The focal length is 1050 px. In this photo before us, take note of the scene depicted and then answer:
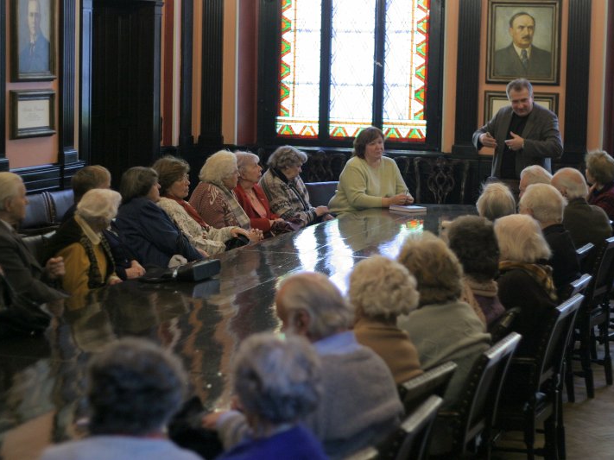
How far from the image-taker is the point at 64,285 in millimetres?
5237

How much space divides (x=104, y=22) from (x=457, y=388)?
7.63m

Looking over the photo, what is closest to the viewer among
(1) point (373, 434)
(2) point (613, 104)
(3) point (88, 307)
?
(1) point (373, 434)

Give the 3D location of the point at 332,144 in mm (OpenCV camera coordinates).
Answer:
(269, -918, 11272)

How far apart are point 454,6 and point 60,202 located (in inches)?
200

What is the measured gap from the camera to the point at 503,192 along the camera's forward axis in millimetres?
5916

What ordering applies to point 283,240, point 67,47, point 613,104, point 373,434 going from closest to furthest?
point 373,434, point 283,240, point 67,47, point 613,104

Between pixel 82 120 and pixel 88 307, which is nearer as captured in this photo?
pixel 88 307

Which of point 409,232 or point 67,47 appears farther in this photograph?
point 67,47

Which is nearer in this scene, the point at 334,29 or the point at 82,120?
the point at 82,120

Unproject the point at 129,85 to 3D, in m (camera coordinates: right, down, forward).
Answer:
(-1.74, -1.43, 10.35)

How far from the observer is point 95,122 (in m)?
10.5

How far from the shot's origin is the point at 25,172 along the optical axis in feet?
25.9

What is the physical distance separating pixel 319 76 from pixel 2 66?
4.40 metres

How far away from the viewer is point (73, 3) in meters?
8.49

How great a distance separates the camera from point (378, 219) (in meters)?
7.57

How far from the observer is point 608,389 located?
20.7ft

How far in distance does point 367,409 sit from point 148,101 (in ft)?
26.0

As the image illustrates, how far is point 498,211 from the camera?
5858mm

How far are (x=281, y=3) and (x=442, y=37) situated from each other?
1.78 m

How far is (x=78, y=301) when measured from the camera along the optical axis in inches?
175

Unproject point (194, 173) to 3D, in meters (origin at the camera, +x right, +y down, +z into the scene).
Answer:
(-1.19, -0.60, 11.12)

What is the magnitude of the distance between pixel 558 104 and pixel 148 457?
9.07 m
